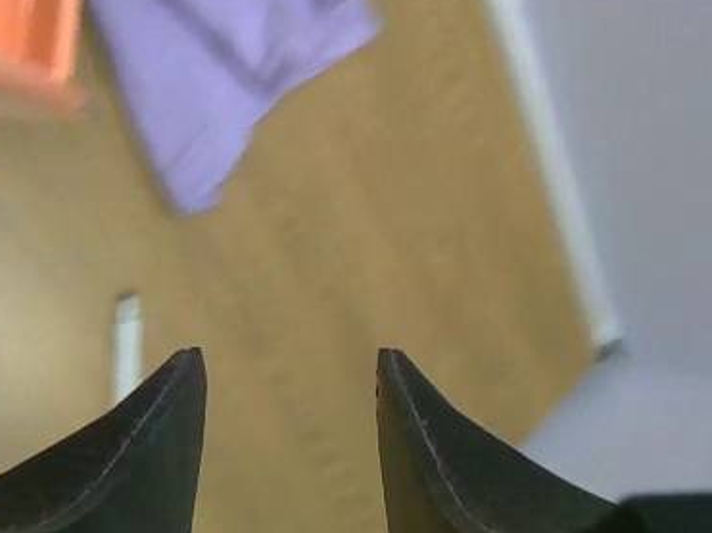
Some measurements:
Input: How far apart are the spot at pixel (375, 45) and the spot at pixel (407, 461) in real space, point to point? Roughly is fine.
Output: roughly 46 centimeters
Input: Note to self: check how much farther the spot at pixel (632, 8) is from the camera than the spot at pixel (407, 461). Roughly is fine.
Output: roughly 45 centimeters
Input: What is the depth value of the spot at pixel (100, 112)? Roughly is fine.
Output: roughly 40 centimeters
